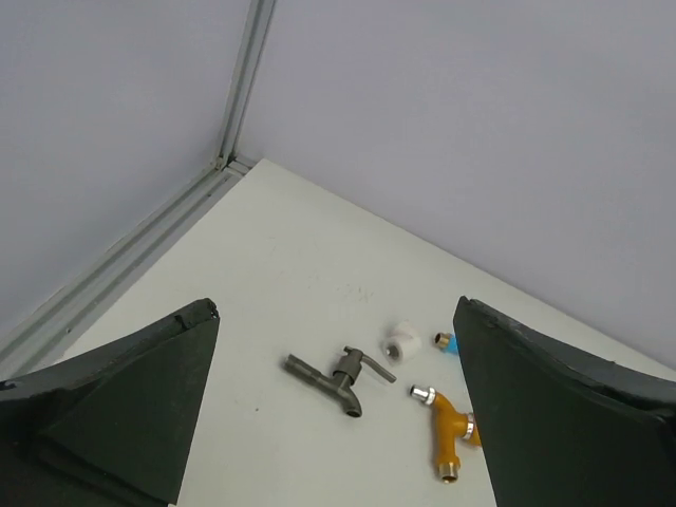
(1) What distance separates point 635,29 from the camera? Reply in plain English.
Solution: It's about 0.547 m away.
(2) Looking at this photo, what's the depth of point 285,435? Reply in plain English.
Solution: Point 285,435 sits about 0.430 m away.
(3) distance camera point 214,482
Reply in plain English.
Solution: Point 214,482 sits about 0.373 m away.
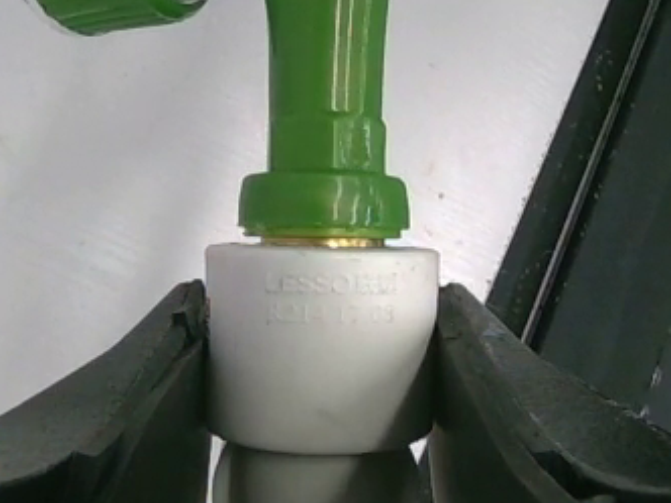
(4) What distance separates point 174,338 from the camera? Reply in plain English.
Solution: It's about 0.113 m away.
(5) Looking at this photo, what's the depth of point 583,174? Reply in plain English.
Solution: Point 583,174 sits about 0.402 m away.
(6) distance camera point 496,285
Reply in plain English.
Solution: Point 496,285 sits about 0.382 m away.
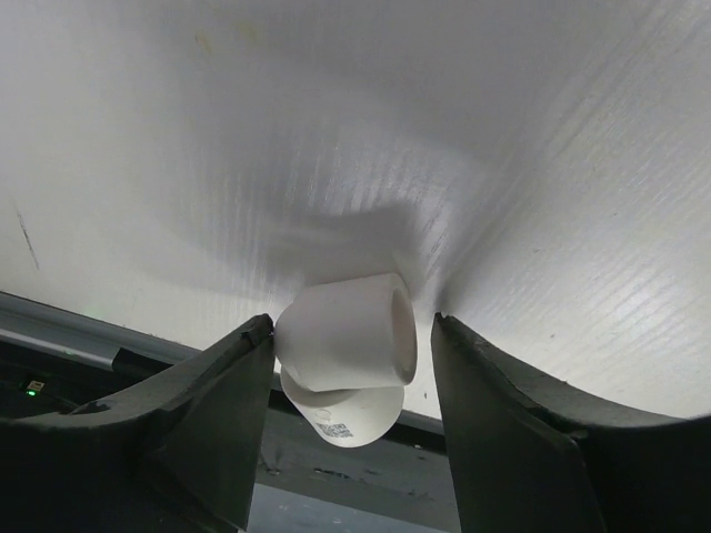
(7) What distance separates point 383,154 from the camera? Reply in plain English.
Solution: It's about 0.106 m away.
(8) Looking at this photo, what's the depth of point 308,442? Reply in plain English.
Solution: Point 308,442 sits about 0.240 m away.
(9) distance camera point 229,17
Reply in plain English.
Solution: Point 229,17 sits about 0.088 m away.
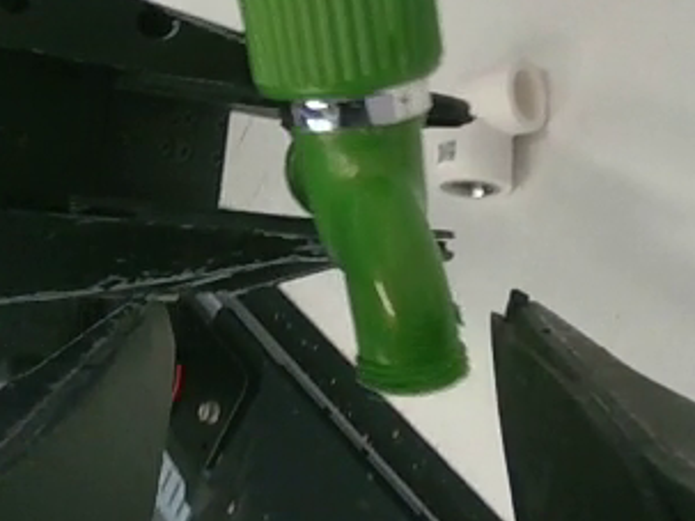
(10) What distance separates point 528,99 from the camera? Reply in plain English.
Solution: It's about 0.406 m away.
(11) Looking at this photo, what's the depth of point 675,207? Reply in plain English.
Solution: Point 675,207 sits about 0.359 m away.
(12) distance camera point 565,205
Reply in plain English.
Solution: Point 565,205 sits about 0.397 m away.
